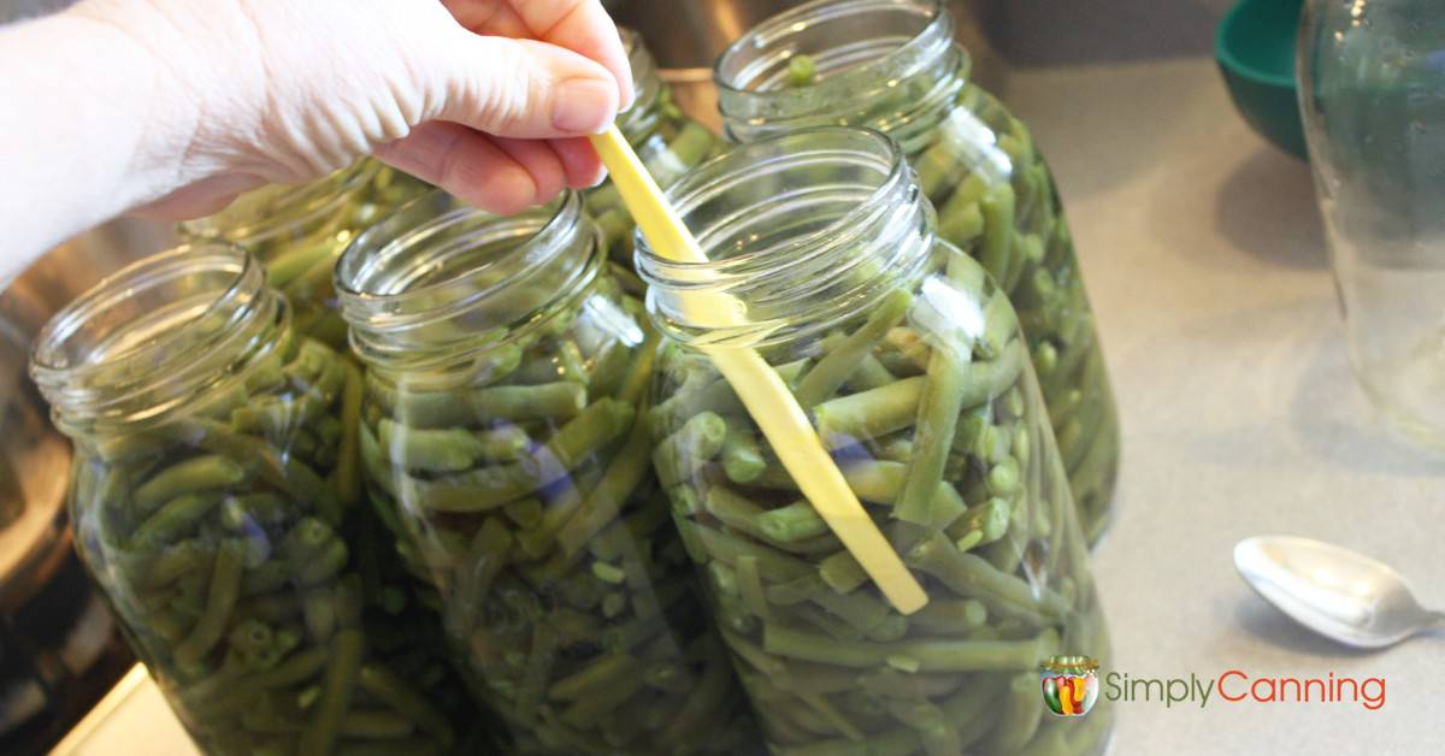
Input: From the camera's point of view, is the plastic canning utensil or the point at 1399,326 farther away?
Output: point at 1399,326
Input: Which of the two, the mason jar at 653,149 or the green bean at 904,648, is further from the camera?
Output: mason jar
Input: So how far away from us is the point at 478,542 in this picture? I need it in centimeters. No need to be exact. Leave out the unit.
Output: 50
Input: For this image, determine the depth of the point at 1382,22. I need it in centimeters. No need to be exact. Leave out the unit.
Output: 52
